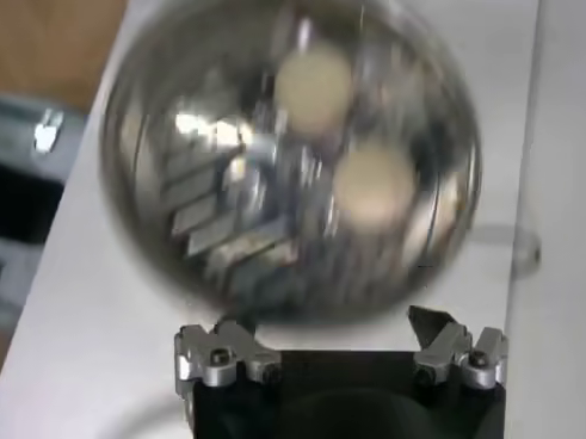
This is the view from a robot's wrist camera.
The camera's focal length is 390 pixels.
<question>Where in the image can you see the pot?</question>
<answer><290, 167></answer>
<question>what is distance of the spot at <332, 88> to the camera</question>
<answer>Around 365 mm.</answer>
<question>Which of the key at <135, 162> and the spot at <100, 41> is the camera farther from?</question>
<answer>I can't answer that: there isn't a key in the photo.</answer>
